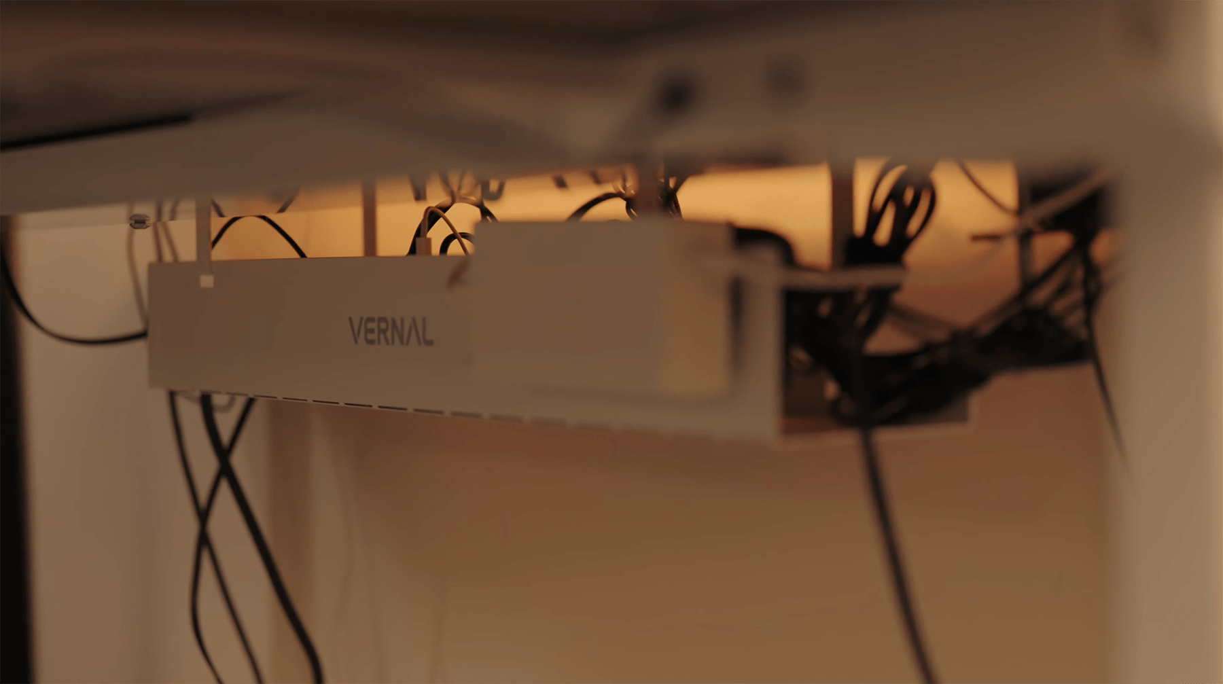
Input: Tell me the actual length of the white power brick. Answer in cm. Reply in plain English.
Output: I make the white power brick about 16.8 centimeters.
Input: Of the white rectangular box near (x=397, y=354) and the white power brick, which is a longer way from the camera? Reply in plain English.
Output: The white rectangular box, I'd say.
Input: Length of the straight line joining the white rectangular box near (x=397, y=354) and the white power brick near (x=603, y=306) (cm)? Reply in plain English.
Output: Estimated: 30.8 centimeters.
